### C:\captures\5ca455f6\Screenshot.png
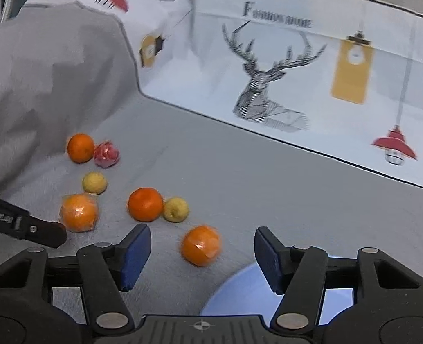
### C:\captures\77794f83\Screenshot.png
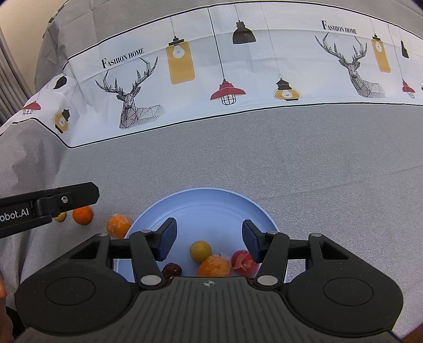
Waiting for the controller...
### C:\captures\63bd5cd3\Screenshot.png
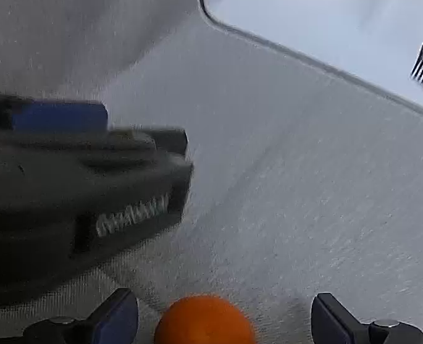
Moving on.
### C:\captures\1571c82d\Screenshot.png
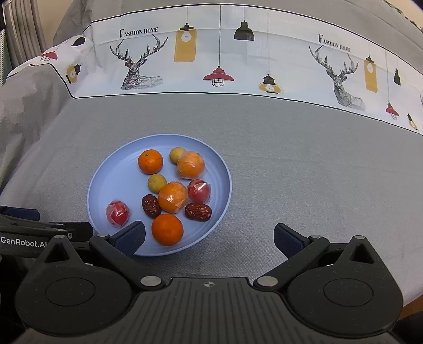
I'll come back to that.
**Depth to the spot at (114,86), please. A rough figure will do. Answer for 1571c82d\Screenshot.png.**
Approximately 49 cm.

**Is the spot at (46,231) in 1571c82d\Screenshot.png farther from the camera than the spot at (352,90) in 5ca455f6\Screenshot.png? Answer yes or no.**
No.

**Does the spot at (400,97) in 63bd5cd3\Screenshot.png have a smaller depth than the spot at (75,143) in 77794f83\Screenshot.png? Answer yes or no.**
Yes.

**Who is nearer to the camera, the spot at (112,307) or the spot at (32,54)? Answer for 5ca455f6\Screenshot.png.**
The spot at (112,307).

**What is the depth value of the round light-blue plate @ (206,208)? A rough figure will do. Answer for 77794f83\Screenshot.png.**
Approximately 26 cm.

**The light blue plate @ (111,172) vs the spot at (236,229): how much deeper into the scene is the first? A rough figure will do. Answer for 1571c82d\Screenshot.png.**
Approximately 4 cm.

